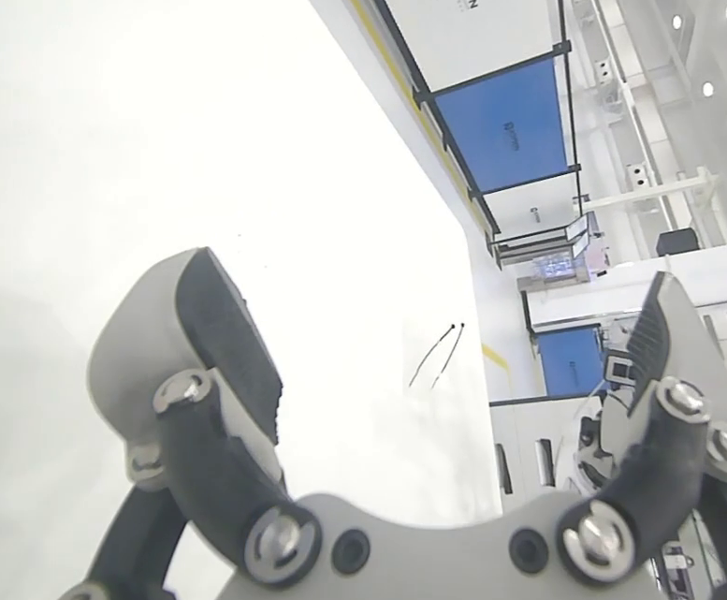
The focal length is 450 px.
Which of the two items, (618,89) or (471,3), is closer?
(471,3)

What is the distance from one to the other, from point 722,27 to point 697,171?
1.526 m

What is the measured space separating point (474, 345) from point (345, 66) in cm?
52.9

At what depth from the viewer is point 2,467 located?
0.170 metres

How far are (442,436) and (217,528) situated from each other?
0.530 meters

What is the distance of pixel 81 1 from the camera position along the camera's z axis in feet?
0.697

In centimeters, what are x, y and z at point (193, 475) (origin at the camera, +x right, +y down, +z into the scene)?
(-2.5, 2.6, 7.3)

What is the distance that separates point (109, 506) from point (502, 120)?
2.983 meters

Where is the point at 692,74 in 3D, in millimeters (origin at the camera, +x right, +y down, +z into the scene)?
(3726, -2559, 4069)

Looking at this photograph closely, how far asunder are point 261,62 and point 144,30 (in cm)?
10.5

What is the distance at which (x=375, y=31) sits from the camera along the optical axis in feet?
6.692

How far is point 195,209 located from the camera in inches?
10.23

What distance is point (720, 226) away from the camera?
402.7cm

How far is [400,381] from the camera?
0.482 m

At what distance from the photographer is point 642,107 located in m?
4.587

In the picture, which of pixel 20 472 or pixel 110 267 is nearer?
pixel 20 472

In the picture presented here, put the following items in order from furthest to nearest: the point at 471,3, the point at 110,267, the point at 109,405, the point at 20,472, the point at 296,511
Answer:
the point at 471,3
the point at 110,267
the point at 20,472
the point at 109,405
the point at 296,511

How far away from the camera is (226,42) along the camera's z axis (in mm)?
300

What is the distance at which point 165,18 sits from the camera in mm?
256

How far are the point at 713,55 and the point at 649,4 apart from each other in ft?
4.129

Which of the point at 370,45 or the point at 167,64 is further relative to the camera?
the point at 370,45

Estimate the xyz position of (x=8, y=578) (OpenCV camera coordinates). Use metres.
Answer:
(-0.117, 0.091, 0.166)

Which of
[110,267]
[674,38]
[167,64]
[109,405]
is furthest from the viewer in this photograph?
[674,38]
